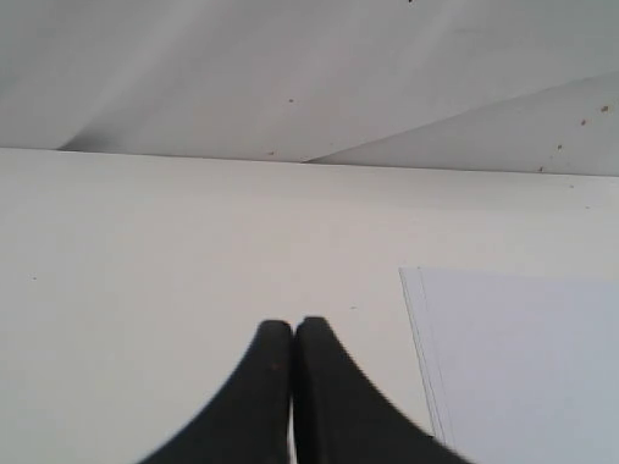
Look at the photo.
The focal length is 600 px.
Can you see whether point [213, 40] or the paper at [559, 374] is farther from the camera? point [213, 40]
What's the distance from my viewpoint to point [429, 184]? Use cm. ~64.8 cm
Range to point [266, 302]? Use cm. ~45.4 cm
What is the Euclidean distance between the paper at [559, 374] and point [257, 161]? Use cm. ~38.1 cm
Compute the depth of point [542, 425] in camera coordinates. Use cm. ~37.3 cm
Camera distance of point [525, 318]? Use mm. ~461 mm
